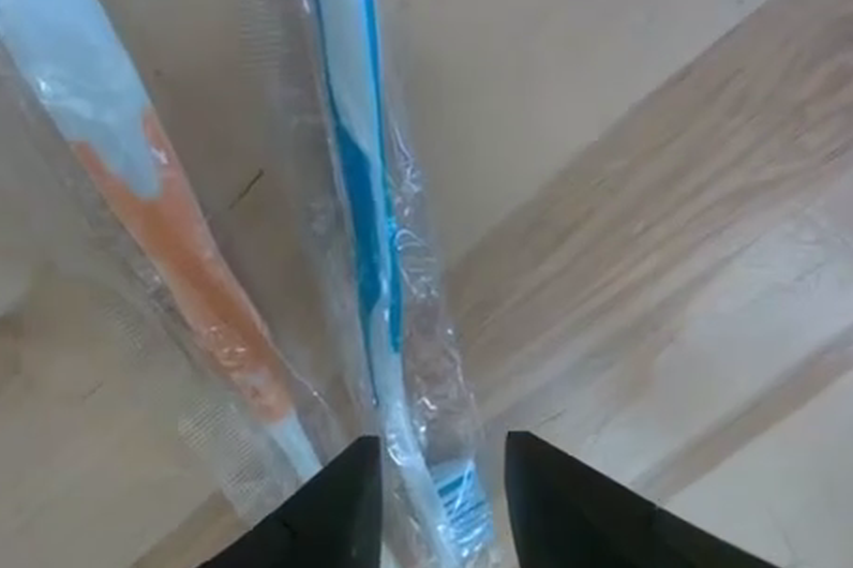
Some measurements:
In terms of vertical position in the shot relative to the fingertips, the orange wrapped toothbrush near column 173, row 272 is further up.
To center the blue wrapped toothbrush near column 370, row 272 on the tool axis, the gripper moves 1.4 centimetres left and 2.8 centimetres up.
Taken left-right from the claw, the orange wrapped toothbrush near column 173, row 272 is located 4.7 centimetres left.
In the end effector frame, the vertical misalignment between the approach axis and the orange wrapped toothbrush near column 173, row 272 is 3.0 centimetres up.
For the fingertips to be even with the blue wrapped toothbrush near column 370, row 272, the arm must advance 0.9 centimetres.
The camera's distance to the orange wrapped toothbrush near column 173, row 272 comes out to 10.4 centimetres.
